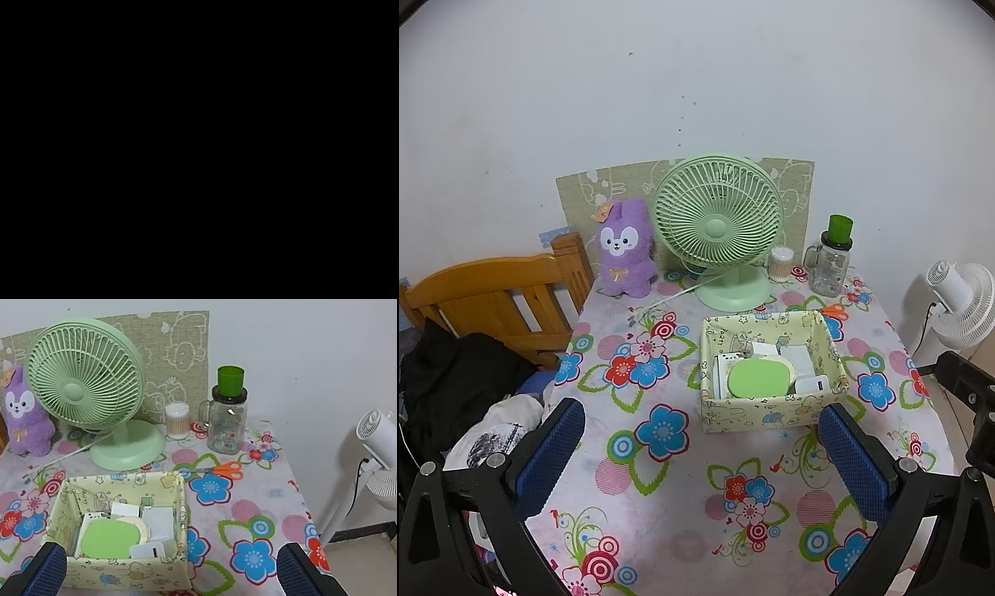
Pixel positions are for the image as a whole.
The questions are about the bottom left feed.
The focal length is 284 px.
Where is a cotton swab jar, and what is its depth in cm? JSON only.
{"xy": [175, 420], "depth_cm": 64.2}
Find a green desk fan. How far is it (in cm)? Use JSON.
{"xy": [87, 392], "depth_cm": 43.5}
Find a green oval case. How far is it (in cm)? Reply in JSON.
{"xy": [109, 539], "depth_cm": 41.7}
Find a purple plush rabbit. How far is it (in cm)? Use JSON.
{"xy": [25, 414], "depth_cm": 59.8}
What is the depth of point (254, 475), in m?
0.572
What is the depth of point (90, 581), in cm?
37.6
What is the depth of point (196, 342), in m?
0.600
